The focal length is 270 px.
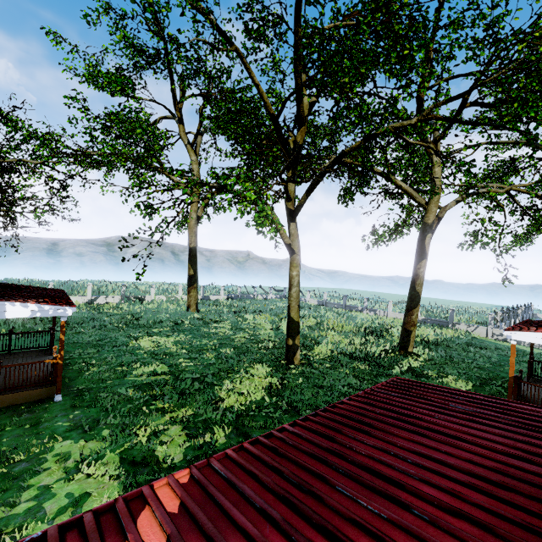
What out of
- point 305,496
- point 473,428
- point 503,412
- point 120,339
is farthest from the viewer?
point 120,339

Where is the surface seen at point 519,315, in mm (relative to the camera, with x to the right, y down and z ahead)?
(32703, 5850, 35656)

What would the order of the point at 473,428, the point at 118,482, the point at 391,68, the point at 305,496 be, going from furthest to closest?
1. the point at 391,68
2. the point at 118,482
3. the point at 473,428
4. the point at 305,496

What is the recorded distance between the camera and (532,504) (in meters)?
1.78

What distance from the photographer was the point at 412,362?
15203mm

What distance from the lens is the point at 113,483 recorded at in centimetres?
591

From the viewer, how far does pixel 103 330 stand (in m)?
18.4

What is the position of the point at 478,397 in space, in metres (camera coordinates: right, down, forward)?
(2.76, 1.68, 3.60)

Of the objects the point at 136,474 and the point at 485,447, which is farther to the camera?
the point at 136,474

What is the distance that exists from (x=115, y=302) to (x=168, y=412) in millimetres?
23957

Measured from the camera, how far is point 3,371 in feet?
33.6

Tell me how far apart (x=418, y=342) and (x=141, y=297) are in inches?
1137

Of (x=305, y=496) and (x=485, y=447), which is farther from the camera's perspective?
(x=485, y=447)

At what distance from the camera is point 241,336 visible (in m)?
19.5

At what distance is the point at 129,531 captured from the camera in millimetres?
1606

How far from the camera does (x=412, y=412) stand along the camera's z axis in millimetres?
3221

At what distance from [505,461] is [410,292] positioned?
55.2 ft

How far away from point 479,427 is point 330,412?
4.96 feet

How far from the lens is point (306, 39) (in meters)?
10.2

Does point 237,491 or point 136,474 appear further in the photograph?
point 136,474

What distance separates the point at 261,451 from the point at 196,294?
84.7ft

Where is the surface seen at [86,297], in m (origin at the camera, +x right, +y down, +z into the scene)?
(-19.32, 2.80, 28.42)

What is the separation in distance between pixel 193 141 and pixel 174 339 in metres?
19.2
